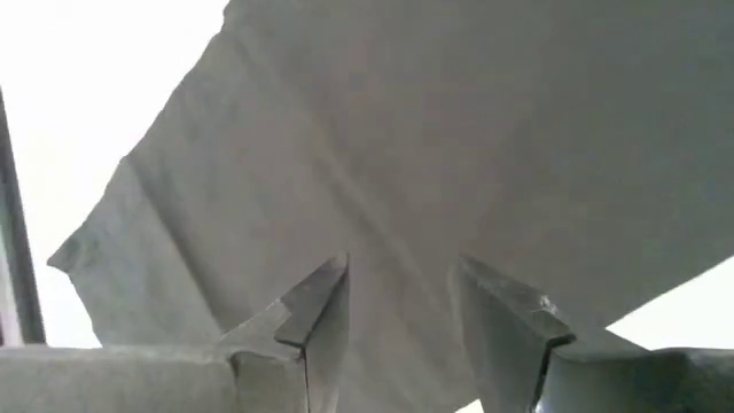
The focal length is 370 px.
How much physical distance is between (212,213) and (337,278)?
0.152 metres

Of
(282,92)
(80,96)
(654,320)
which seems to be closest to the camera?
(654,320)

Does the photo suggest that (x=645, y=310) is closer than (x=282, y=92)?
Yes

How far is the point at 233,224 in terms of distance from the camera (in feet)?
0.678

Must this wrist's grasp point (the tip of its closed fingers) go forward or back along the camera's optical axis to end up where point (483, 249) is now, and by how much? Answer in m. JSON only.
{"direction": "forward", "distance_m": 0.043}

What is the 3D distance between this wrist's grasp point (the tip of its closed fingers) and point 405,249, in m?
0.056

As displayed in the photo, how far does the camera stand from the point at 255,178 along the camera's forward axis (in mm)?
200

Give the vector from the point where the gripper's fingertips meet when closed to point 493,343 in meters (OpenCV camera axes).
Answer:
(0.017, 0.010, -0.029)

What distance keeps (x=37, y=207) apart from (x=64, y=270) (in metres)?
0.064

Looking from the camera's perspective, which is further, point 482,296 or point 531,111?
point 531,111

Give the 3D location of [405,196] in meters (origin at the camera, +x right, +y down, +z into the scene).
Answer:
(0.016, -0.006, 0.165)

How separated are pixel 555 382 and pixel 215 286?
19.4 centimetres

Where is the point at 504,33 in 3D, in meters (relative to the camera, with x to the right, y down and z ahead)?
(0.053, -0.070, 0.145)

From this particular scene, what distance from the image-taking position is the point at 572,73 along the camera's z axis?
137 mm

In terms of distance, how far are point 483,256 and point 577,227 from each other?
3.6 cm

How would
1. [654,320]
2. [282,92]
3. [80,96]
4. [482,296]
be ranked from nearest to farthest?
[482,296] → [654,320] → [282,92] → [80,96]

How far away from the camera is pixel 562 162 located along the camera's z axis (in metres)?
0.140

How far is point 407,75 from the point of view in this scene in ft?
0.531

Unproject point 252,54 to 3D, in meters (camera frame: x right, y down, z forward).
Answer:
(-0.062, -0.083, 0.196)

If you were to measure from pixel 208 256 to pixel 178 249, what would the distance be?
0.91 inches

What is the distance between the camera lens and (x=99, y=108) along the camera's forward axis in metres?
0.255

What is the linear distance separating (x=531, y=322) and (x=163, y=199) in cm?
22.9

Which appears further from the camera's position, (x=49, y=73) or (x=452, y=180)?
(x=49, y=73)

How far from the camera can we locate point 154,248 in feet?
0.756

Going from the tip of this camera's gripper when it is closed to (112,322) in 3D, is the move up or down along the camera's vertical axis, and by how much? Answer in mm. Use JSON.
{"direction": "down", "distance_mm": 58}

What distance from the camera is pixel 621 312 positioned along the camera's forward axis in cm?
13.4

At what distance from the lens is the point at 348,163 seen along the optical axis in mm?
175
